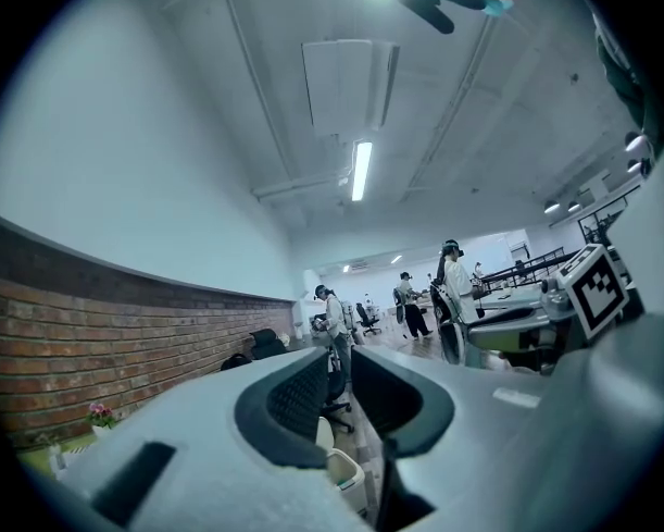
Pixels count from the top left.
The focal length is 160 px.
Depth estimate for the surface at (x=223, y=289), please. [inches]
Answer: 44.4 in
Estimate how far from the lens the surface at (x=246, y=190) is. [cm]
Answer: 174.0 cm
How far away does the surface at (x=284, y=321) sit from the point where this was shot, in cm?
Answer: 268.7 cm
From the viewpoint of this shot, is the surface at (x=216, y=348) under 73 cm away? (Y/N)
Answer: N
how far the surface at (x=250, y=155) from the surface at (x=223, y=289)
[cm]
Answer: 167.6 cm
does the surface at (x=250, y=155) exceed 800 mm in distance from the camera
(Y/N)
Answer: Y
